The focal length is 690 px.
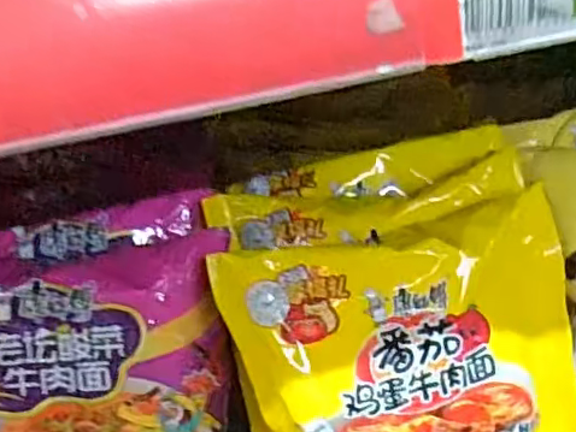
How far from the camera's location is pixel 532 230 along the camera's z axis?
1.152 ft

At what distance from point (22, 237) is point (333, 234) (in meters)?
0.171

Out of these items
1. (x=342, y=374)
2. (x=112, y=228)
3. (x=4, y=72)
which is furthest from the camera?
(x=112, y=228)

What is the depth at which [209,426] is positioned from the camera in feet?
1.202

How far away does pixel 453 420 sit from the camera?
1.104ft

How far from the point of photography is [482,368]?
33.7 centimetres

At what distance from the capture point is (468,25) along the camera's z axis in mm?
184

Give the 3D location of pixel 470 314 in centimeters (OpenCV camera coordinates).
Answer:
(9.2, 5.0, 33.4)

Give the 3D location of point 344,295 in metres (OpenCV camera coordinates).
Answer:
(0.028, 0.039, 0.333)

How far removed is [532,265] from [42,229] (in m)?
0.266

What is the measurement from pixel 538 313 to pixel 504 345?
0.090ft

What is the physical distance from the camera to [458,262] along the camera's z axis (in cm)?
33.0

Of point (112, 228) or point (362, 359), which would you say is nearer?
point (362, 359)

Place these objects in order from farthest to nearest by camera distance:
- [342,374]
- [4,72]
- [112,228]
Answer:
[112,228], [342,374], [4,72]

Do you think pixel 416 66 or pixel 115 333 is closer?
pixel 416 66

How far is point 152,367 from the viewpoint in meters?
0.355

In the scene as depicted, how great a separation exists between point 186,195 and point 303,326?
0.119 metres

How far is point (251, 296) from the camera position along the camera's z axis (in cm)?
33.4

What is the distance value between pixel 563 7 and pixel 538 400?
0.243 m

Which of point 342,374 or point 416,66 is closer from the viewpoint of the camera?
point 416,66

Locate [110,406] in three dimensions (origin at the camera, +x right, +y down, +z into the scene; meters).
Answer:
(-0.090, 0.098, 0.356)

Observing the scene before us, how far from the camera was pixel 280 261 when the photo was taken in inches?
13.31
